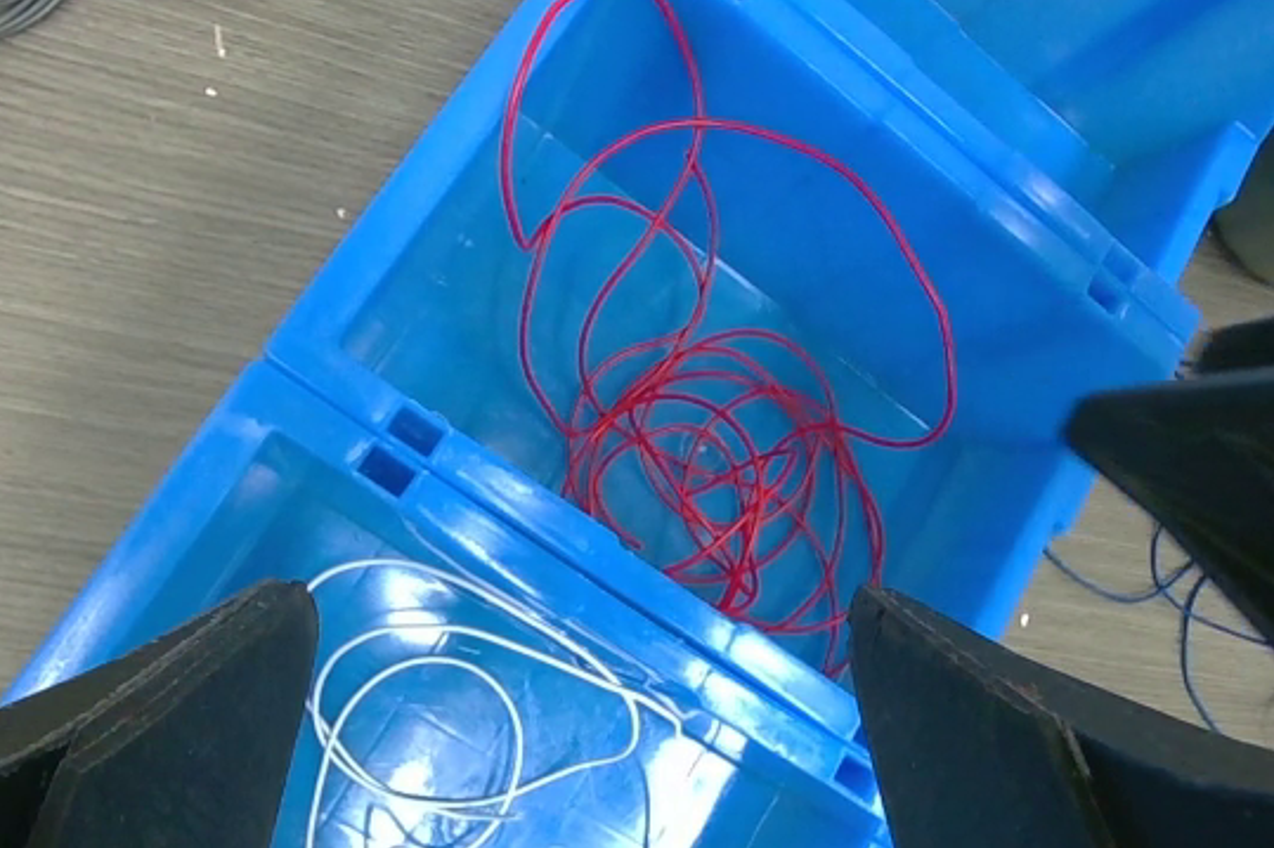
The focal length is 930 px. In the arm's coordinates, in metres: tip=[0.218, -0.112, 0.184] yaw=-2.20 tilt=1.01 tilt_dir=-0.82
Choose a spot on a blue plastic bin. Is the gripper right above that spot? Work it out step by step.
Blue plastic bin: pixel (764, 806)
Where the gripper would land: (439, 606)
Error right in the picture ≈ 0.117 m
Error up in the picture ≈ -0.073 m
Picture right, in the arm's axes = (cos(yaw), sin(yaw)) = (cos(-2.20), sin(-2.20)) = (-0.589, -0.808)
Picture up, in the arm's axes = (-sin(yaw), cos(yaw)) = (0.808, -0.589)
Move = error right × picture right + error up × picture up = 0.117 × (-0.589, -0.808) + (-0.073) × (0.808, -0.589) = (-0.128, -0.052) m
Target = tip + move = (0.218, -0.112) + (-0.128, -0.052) = (0.090, -0.164) m
Distance to move = √((-0.128)² + (-0.052)²) = 0.138 m
Lined up (within 0.02 m)? 0.138 ≥ 0.02, so no
